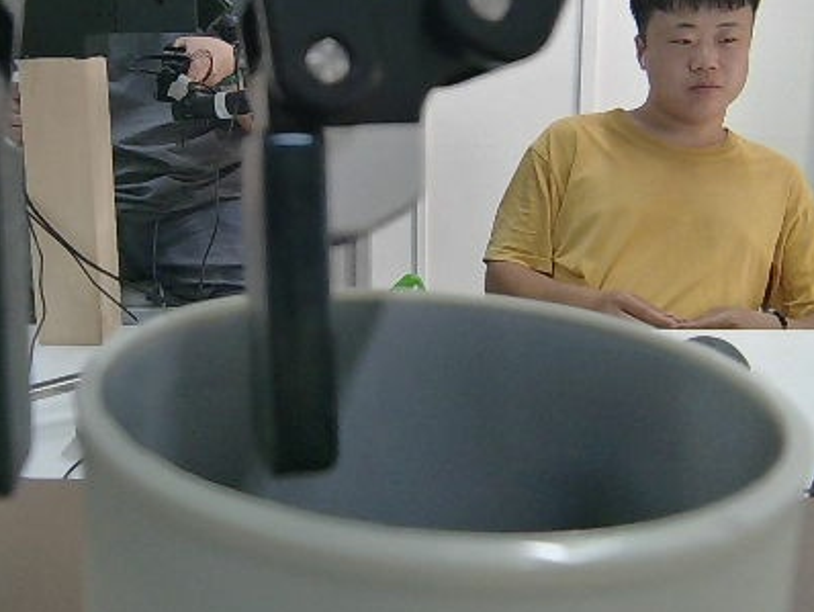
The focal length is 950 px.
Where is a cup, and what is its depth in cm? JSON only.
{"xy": [555, 514], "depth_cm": 14.4}
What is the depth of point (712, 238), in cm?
152.3
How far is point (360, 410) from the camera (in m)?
0.154
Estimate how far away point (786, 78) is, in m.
2.458
